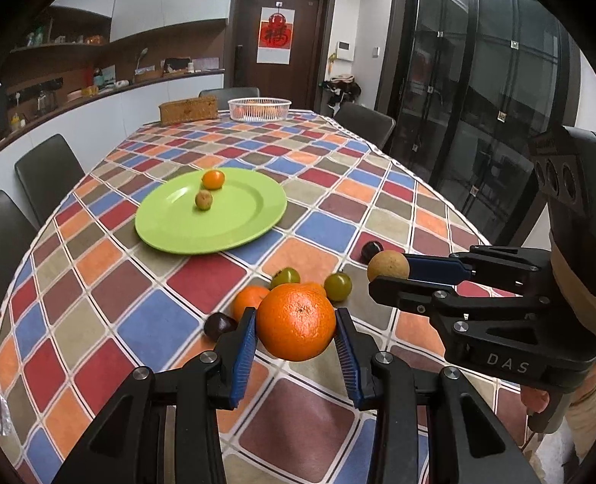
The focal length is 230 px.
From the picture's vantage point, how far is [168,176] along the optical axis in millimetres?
403

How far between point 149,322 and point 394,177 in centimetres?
53.8

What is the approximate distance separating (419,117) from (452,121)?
0.385 metres

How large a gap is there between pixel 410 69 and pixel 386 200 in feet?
5.870

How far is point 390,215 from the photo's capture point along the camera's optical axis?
0.367 meters

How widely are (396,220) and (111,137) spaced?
187.9 centimetres

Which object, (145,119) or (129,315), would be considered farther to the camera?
(145,119)

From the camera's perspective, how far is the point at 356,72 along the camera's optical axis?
5.996ft

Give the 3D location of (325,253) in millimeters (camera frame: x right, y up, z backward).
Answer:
(32, -14, -277)

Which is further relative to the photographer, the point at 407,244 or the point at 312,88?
the point at 312,88

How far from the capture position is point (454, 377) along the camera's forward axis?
5.9cm

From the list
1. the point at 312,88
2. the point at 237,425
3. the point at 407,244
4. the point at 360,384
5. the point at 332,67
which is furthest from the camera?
the point at 312,88

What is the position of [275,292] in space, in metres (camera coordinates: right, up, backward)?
(-0.011, -0.025, -0.113)

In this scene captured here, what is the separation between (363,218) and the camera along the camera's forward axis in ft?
1.135

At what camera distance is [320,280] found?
0.244 meters

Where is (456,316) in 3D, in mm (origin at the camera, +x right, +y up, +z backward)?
(76, -34, -89)

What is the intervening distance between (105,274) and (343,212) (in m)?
0.343

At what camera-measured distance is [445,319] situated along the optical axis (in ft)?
0.294

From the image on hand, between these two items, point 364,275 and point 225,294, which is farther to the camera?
point 364,275

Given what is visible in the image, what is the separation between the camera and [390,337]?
19.7cm

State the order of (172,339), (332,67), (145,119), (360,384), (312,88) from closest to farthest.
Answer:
(360,384) < (172,339) < (145,119) < (332,67) < (312,88)

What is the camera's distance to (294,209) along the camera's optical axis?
1.125 feet

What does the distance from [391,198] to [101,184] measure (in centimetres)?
62.7
